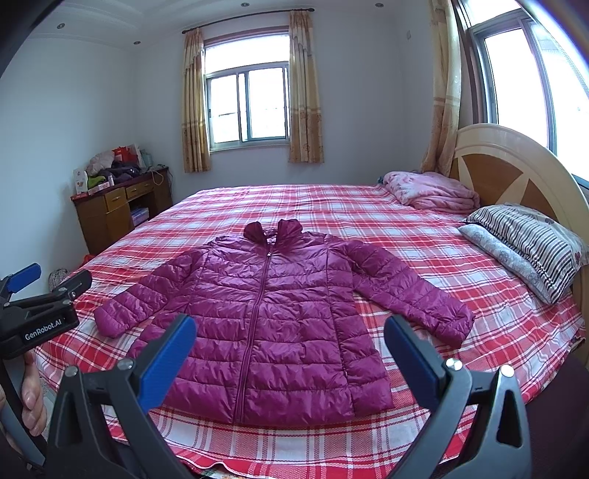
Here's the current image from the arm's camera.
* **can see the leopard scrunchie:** no
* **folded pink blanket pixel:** <431, 192>
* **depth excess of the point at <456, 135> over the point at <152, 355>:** 38.2 inches
